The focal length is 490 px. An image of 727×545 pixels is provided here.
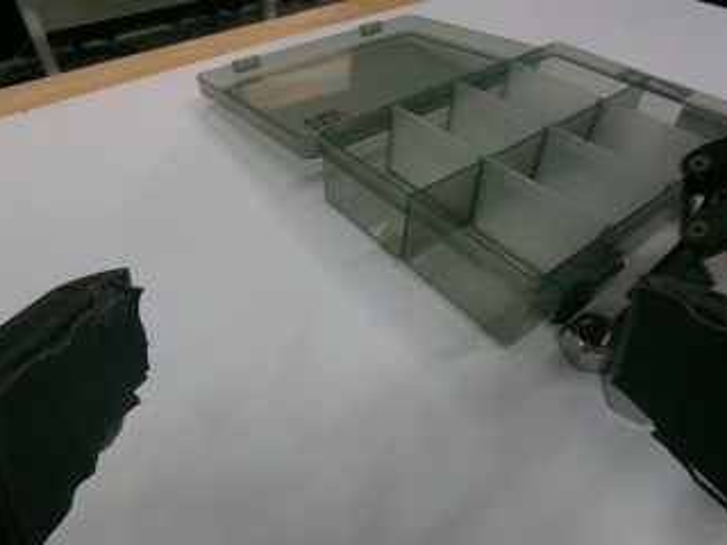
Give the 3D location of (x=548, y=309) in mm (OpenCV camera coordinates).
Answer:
(75, 15, 205)

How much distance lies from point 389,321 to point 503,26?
14.38 inches

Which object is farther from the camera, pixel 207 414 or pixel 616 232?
pixel 616 232

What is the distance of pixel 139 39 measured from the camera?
185.5 cm

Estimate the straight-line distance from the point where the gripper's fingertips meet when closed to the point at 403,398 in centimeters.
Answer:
8.6

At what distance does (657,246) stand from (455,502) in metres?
0.174

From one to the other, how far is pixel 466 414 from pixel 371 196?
4.20 inches

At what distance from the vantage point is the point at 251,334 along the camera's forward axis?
20.5cm

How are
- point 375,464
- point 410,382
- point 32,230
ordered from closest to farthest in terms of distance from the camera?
point 375,464, point 410,382, point 32,230

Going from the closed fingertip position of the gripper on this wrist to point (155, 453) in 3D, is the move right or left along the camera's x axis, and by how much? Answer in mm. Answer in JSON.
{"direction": "left", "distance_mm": 75}

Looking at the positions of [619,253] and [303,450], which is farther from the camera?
[619,253]

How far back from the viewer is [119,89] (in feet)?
1.151

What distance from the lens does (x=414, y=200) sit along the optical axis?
0.677 feet

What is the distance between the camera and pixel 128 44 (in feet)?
6.006

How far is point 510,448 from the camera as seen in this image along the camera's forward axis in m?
0.177

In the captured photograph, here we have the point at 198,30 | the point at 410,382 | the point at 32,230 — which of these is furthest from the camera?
the point at 198,30

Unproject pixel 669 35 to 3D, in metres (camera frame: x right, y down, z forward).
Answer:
(0.271, -0.211, 0.453)

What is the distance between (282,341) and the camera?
0.203 m

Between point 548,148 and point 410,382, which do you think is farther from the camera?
point 548,148

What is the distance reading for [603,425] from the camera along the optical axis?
186 millimetres

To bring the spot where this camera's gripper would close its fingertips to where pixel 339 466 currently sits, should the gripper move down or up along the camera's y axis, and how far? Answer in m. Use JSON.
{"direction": "down", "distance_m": 0.059}

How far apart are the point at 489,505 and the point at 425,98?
0.687 ft

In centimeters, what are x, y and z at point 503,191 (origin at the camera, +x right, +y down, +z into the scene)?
(6.4, -3.7, 23.1)

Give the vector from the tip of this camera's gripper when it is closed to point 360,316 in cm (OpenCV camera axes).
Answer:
(-0.4, 1.2, 10.1)

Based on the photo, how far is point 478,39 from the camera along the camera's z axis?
0.432 meters

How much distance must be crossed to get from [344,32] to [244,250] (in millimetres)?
271

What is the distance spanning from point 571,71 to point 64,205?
31.5cm
